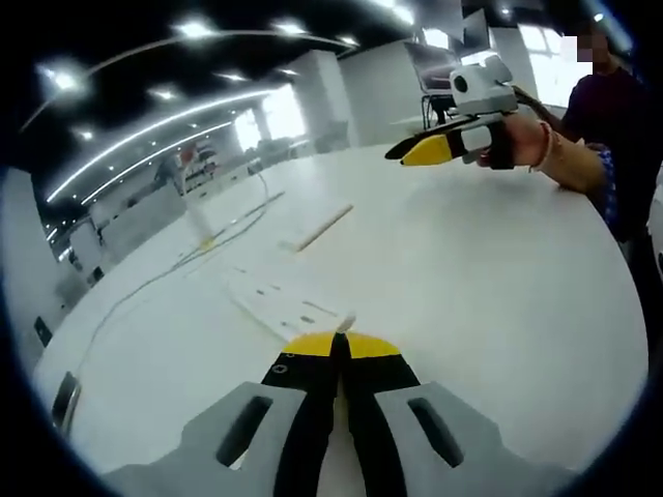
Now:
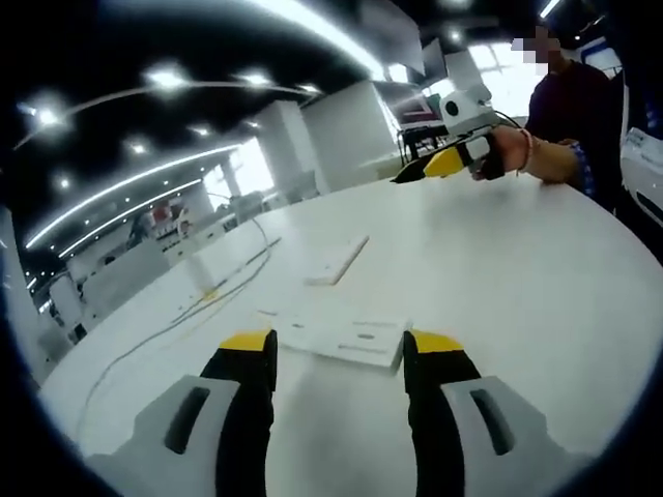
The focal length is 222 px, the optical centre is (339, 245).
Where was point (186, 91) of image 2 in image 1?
[214, 41]
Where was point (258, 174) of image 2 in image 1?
[289, 120]
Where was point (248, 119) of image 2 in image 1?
[281, 66]
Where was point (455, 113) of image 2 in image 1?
[464, 90]
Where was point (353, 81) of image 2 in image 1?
[390, 39]
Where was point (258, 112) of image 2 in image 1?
[292, 59]
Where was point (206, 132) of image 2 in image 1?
[237, 77]
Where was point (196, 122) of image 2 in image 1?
[226, 68]
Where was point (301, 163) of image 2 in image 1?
[335, 112]
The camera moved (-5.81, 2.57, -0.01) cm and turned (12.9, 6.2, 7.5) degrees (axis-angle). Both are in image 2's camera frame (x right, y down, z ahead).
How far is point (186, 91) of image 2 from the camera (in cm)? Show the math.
Same point in image 1: (214, 41)
Lens distortion: too large to triangulate
Depth ≈ 209.3 cm
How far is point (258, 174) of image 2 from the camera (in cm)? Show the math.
Same point in image 1: (289, 120)
Lens distortion: too large to triangulate
Depth ≈ 484.1 cm
